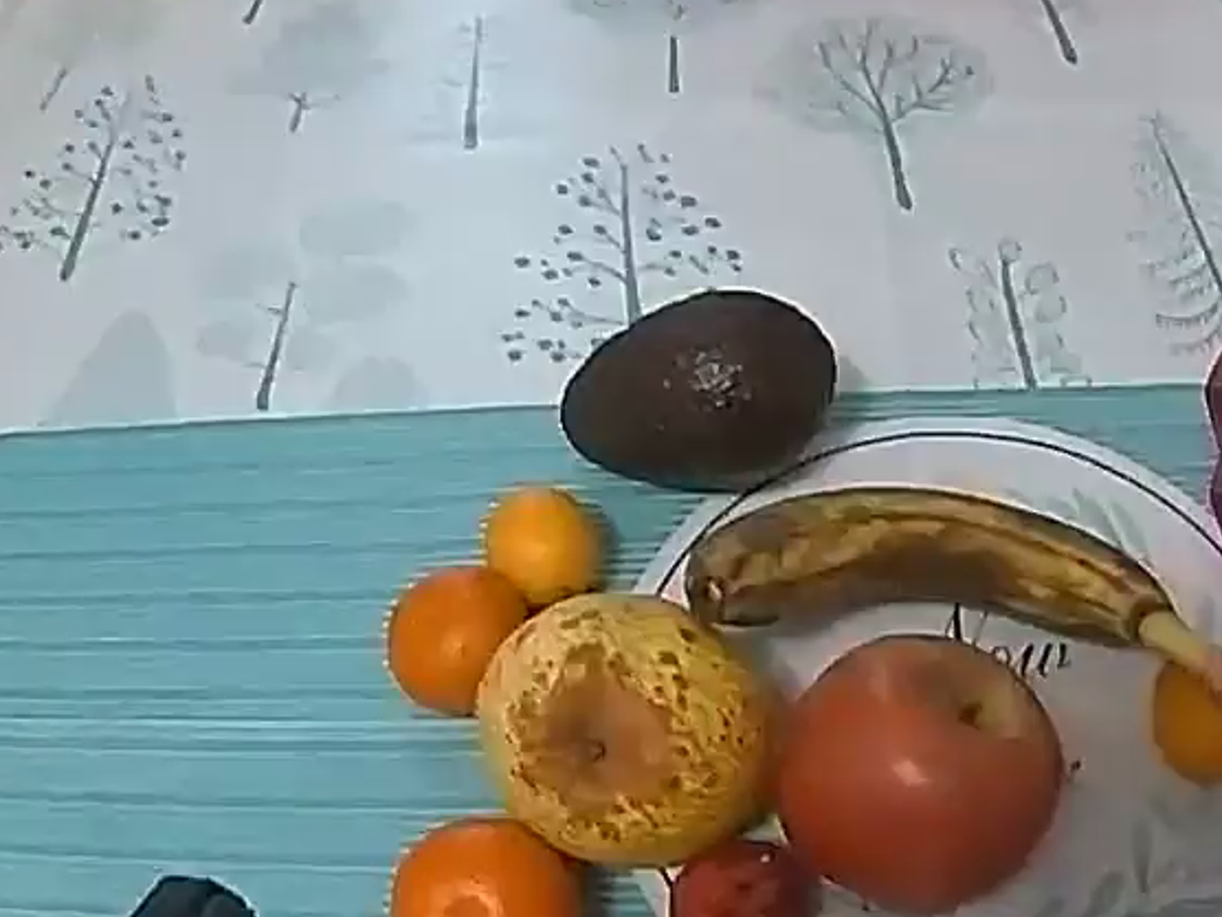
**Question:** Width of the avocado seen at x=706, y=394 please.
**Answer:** Somewhere near 78 millimeters.

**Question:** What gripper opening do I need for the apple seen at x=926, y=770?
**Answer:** Around 67 millimeters, I'd say.

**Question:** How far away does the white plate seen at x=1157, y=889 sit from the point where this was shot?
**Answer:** About 341 millimeters from the camera.

